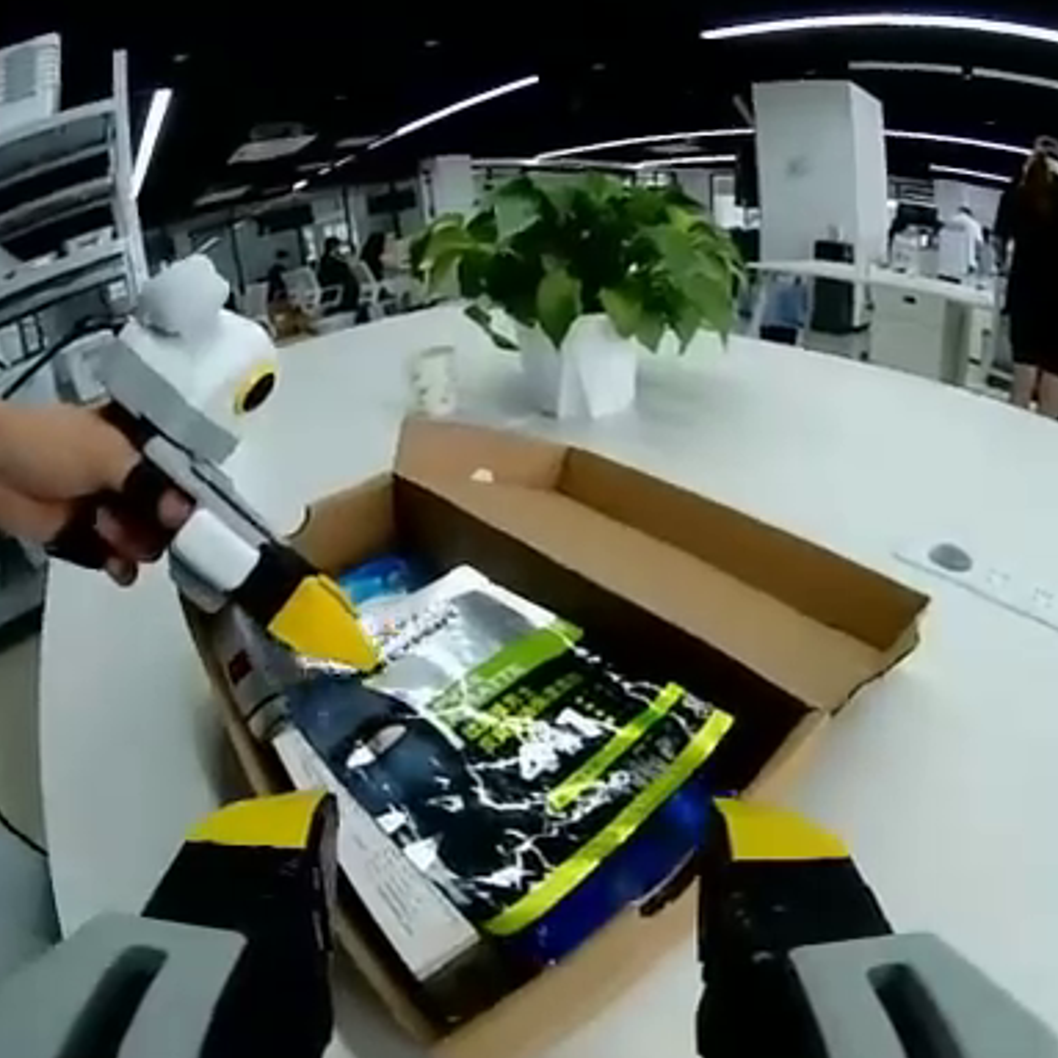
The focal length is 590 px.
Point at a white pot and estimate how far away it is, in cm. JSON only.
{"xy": [578, 382], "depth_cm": 66.4}
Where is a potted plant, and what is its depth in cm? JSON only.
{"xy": [595, 266], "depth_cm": 56.5}
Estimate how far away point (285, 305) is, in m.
5.038
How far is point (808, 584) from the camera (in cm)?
31.5
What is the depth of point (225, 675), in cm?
27.8
